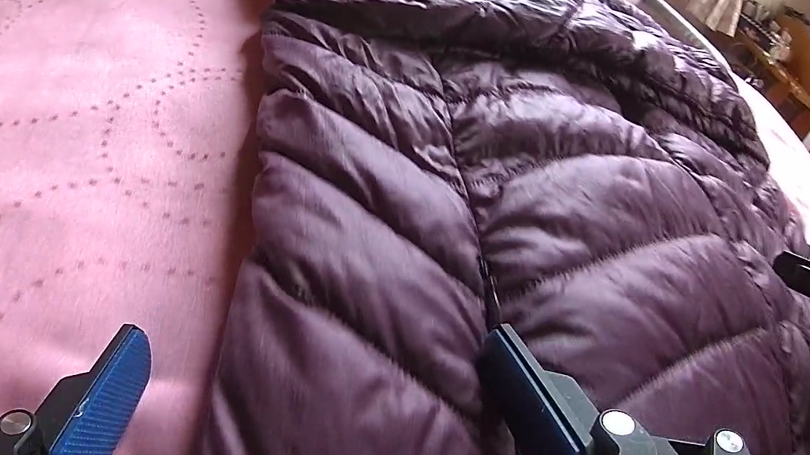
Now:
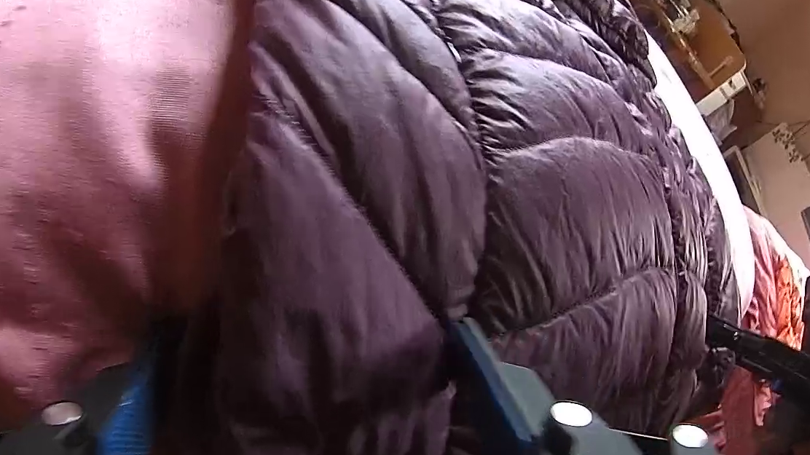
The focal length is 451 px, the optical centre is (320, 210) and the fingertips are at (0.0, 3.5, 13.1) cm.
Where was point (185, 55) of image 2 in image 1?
[165, 366]
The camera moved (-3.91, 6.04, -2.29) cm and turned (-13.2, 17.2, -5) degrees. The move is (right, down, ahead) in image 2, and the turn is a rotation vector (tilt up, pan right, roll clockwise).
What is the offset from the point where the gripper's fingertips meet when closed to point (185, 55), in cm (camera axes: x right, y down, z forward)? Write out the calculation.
In image 1: (165, 366)
Lens distortion: too large to triangulate
Estimated depth ~ 12.6 cm
Right of the camera ~ -4.1 cm
Down from the camera ~ -4.7 cm
From the fingertips = (right, down, depth) - fingertips = (-4.1, -4.7, 12.6) - (0.0, 3.5, 13.1) = (-4.1, -8.2, -0.5) cm
Would closing now pinch that exact spot? no
